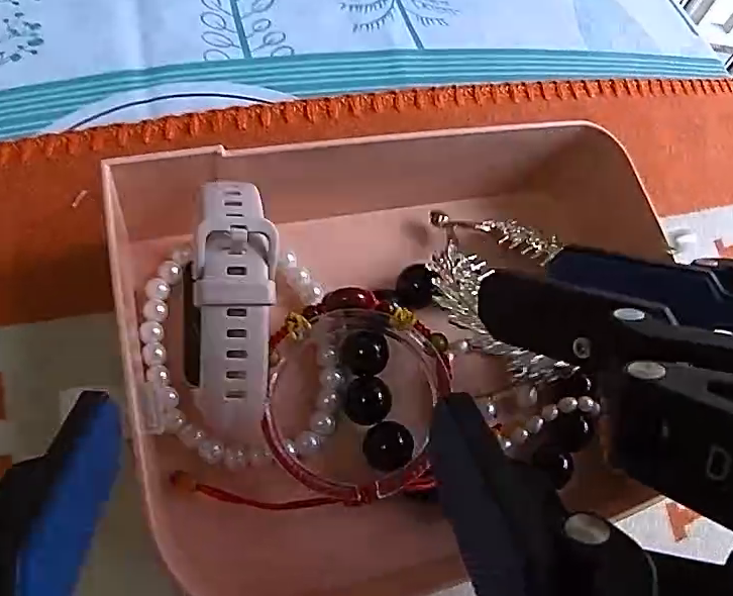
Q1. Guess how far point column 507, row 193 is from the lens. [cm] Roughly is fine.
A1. Approximately 24 cm.

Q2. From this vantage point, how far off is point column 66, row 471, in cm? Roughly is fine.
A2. 9 cm.

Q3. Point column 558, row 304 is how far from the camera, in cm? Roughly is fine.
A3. Looks like 14 cm.

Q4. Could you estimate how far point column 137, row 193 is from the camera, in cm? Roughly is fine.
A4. Close to 17 cm.

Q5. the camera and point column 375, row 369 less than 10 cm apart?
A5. No.

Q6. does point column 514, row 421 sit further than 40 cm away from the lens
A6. No.

